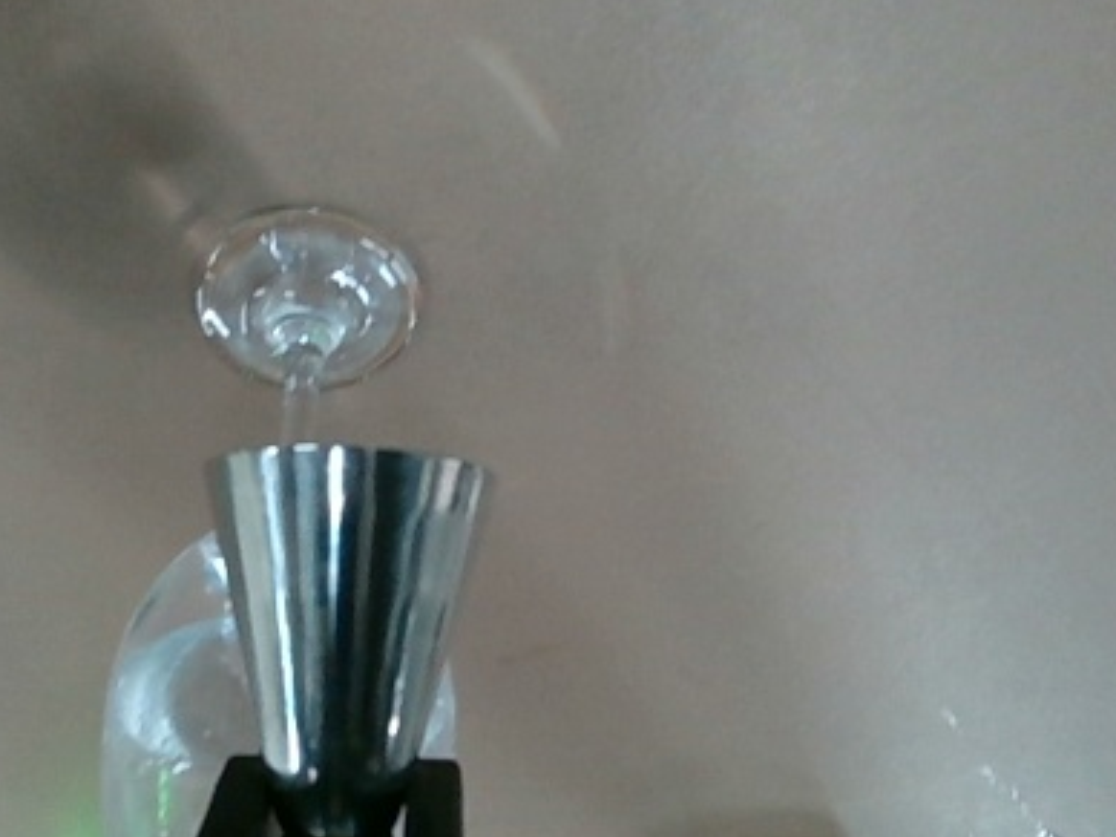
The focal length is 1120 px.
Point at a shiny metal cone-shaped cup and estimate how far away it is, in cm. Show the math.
Location: (346, 542)
Endpoints: (348, 447), (348, 835)
Apparent span = 835 - 447 = 388 px
Physical span: about 4.9 cm
Distance = focal length * physical span / apparent span = 1120 * 4.9 / 388 = 14.1 cm
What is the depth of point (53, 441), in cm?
38.7
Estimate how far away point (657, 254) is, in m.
0.34
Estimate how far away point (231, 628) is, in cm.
23.1
